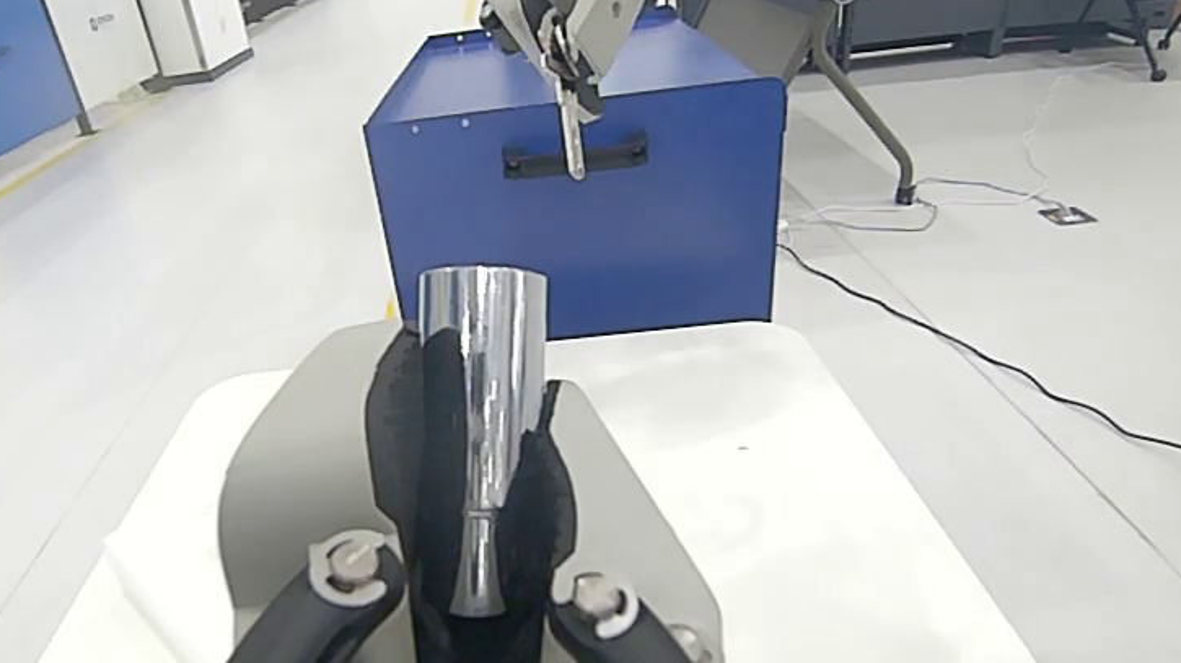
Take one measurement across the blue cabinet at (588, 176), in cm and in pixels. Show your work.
True size ≈ 40.3 cm
Edges: (376, 196), (781, 158)
Size in the image = √((781 - 376)² + (196 - 158)²) = 407 px
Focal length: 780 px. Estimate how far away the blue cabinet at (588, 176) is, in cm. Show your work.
Distance = focal length × true size / size in the image = 780 × 40.3 / 407 = 77.2 cm
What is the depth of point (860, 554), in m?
0.494
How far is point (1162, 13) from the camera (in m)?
3.710
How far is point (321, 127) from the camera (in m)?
4.249
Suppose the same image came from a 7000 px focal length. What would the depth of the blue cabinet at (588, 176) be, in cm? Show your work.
Distance = focal length × true size / size in the image = 7000 × 40.3 / 407 = 693.1 cm
